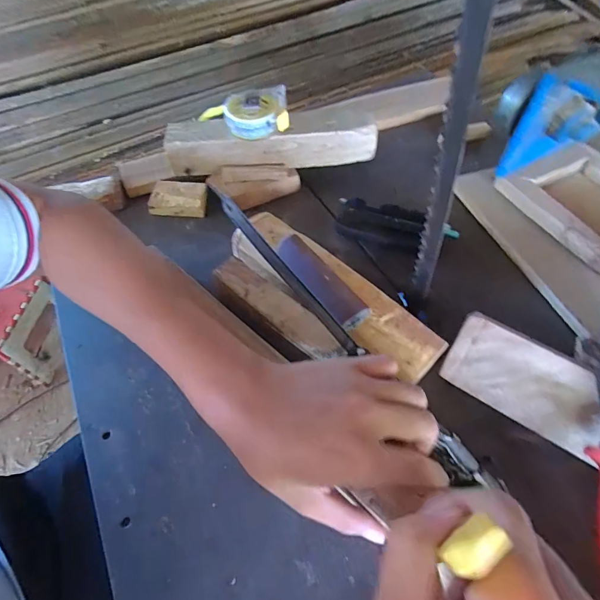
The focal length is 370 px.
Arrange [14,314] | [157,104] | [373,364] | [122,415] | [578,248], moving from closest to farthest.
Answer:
[373,364], [122,415], [578,248], [14,314], [157,104]

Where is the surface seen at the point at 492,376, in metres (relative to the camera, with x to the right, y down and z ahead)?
(0.150, 0.060, 0.296)

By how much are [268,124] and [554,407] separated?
0.365 m

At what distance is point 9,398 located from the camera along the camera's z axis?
1.067 meters

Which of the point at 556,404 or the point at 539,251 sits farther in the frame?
the point at 539,251

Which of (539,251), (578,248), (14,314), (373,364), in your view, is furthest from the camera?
(14,314)

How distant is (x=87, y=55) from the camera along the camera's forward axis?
3.700ft

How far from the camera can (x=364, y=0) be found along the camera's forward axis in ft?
3.879

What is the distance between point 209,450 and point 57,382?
1.007 metres

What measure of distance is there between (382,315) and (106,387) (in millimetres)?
257

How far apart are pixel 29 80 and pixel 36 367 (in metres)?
0.879

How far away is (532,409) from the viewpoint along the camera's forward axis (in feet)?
0.939

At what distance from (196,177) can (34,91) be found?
107.8 centimetres

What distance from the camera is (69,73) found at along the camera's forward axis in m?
1.122

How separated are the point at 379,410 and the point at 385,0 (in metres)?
1.429

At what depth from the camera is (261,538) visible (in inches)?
10.58

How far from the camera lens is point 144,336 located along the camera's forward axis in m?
0.272

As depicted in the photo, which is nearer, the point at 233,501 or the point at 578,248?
the point at 233,501

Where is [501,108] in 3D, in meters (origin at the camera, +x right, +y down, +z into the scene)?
(0.095, -0.091, 0.178)

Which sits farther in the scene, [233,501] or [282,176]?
[282,176]

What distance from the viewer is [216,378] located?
0.787 feet

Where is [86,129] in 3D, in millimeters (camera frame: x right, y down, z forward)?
(-685, -547, 1153)

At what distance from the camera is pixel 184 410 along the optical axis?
321mm
